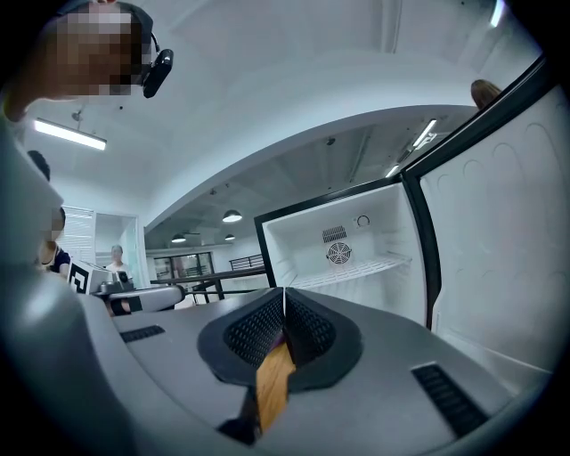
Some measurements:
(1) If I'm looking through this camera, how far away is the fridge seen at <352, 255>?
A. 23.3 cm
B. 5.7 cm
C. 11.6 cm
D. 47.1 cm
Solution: D
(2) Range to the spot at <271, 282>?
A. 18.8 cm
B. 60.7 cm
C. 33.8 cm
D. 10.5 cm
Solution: C
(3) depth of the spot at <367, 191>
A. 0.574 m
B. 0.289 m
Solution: B
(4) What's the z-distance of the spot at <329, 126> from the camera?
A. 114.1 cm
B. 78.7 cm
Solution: A
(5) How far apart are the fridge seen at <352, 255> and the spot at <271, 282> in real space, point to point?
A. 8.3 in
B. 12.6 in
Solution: B
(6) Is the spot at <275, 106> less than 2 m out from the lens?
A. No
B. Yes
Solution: B
